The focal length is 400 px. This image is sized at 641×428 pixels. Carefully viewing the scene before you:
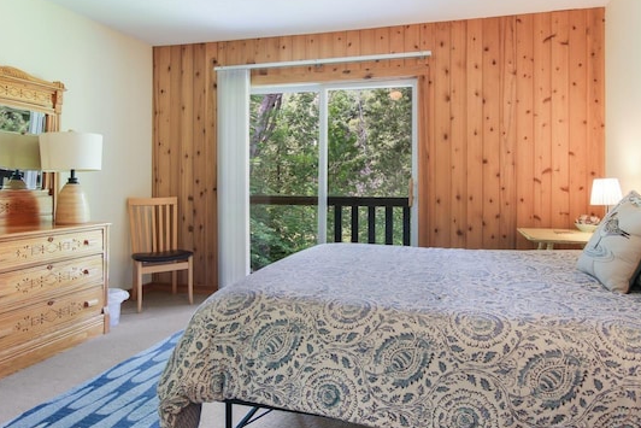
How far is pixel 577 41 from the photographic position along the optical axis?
10.2ft

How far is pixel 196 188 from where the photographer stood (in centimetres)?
414

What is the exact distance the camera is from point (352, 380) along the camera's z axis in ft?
4.15

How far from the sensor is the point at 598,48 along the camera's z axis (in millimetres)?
3068

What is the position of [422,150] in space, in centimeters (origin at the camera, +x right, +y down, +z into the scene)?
(90, -56, 347)

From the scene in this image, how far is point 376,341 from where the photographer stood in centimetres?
126

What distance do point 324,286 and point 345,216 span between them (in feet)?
7.66

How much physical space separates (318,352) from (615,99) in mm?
3032

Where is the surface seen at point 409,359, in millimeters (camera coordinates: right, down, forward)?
(271, 442, 1217)

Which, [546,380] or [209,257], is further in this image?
[209,257]

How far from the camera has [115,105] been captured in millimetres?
3830

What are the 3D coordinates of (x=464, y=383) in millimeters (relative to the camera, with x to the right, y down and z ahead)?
(422, 496, 1165)

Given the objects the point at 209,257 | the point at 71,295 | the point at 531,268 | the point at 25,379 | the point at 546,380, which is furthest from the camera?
the point at 209,257

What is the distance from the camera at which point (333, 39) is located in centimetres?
367

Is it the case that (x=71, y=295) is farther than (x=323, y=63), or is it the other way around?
(x=323, y=63)

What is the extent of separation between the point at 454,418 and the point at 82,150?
9.55ft

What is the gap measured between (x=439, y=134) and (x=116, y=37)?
123 inches

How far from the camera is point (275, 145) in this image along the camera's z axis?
3.98 metres

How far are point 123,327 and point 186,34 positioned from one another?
2656 millimetres

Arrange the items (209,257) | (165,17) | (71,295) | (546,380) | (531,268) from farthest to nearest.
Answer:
(209,257), (165,17), (71,295), (531,268), (546,380)

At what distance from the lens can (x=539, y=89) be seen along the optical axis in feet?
10.5

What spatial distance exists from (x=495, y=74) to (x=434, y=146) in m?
0.78

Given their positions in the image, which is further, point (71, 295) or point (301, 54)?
point (301, 54)
